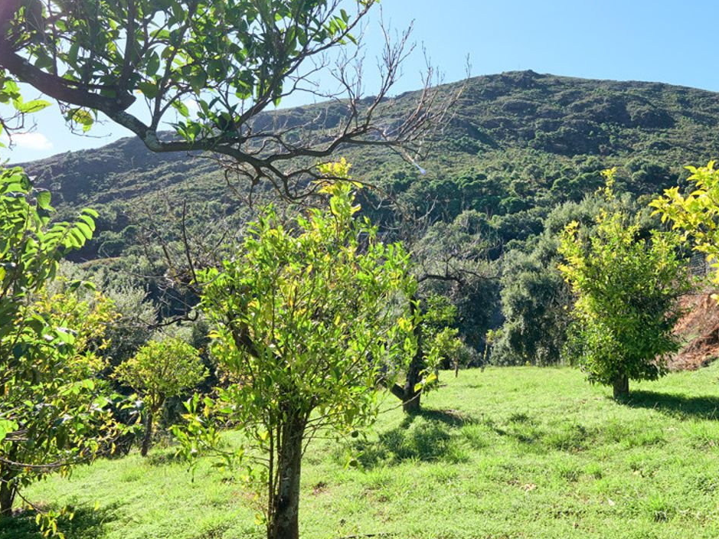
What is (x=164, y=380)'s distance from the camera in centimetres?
2008

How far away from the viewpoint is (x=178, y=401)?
2286cm

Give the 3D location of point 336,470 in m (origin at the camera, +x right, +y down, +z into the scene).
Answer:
(-0.28, 3.95, 11.82)

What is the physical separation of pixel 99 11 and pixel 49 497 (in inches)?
509

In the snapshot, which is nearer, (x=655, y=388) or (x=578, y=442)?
(x=578, y=442)

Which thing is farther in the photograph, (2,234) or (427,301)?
(427,301)

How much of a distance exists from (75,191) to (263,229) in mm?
61696

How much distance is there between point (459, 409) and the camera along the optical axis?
17.2 m

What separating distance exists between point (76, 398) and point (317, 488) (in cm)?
643

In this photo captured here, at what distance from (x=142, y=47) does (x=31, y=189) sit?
6.72ft

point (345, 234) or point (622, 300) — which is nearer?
point (345, 234)

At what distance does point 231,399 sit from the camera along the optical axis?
7154 millimetres

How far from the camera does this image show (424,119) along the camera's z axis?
4.87 meters

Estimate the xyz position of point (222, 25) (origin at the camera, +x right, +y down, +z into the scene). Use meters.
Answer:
(-0.92, -1.78, 4.45)

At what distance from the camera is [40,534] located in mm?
11269

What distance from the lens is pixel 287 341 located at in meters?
7.23

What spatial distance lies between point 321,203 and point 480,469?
566cm

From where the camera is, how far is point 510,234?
54.5 m

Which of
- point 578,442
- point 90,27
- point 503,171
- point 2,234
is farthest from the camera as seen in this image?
point 503,171

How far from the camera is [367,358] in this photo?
7.36 metres

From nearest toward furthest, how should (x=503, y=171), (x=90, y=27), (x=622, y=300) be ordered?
(x=90, y=27)
(x=622, y=300)
(x=503, y=171)

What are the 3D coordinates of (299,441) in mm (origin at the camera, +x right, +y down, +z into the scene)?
(-622, 2096, 7456)

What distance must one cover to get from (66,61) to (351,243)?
4212 millimetres
